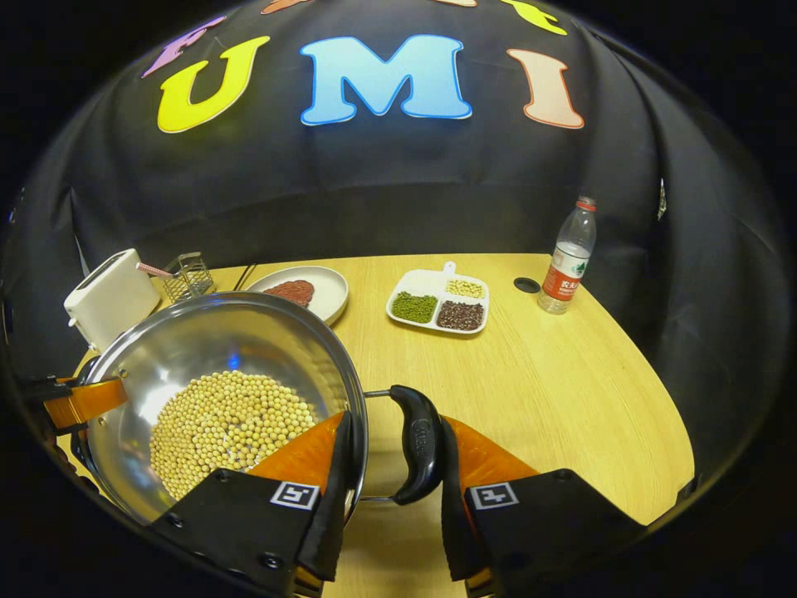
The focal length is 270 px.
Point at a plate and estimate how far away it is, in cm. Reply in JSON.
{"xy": [422, 281], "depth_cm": 48.2}
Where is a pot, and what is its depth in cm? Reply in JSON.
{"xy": [242, 330], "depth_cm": 22.9}
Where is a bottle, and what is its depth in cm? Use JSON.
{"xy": [577, 235], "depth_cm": 33.1}
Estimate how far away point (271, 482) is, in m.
0.06
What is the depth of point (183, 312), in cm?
21.3
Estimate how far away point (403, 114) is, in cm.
41.1
